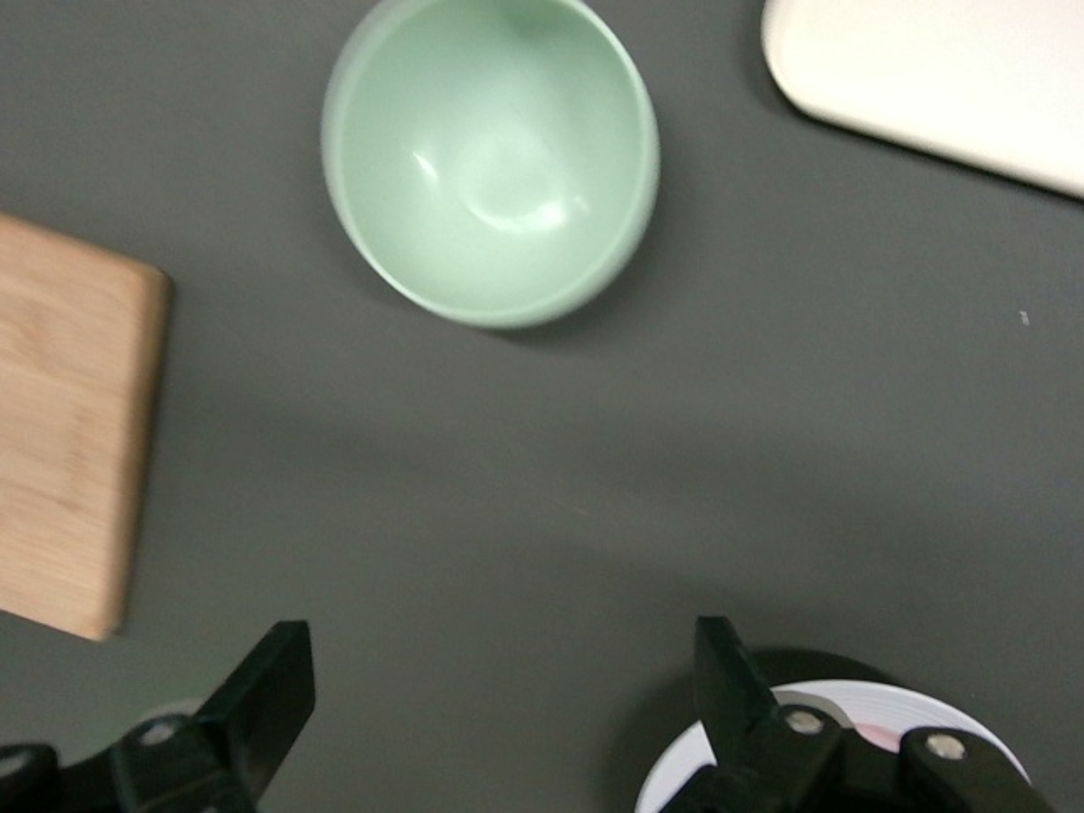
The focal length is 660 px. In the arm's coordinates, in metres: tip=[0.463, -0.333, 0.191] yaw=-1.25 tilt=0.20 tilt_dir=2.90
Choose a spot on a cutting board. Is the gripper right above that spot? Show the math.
Cutting board: pixel (80, 305)
Going straight down, the gripper lands at: (565, 438)
Gap right in the picture ≈ -0.255 m
Gap up in the picture ≈ 0.075 m
Picture right, in the arm's axes = (cos(yaw), sin(yaw)) = (cos(-1.25), sin(-1.25)) = (0.315, -0.949)
Picture up, in the arm's axes = (-sin(yaw), cos(yaw)) = (0.949, 0.315)
Move = gap right × picture right + gap up × picture up = -0.255 × (0.315, -0.949) + 0.075 × (0.949, 0.315) = (-0.009, 0.266) m
Goal = tip + move = (0.463, -0.333) + (-0.009, 0.266) = (0.454, -0.067) m
Distance to move = √((-0.009)² + 0.266²) = 0.266 m
Lined up (within 0.02 m)? 0.266 ≥ 0.02, so no
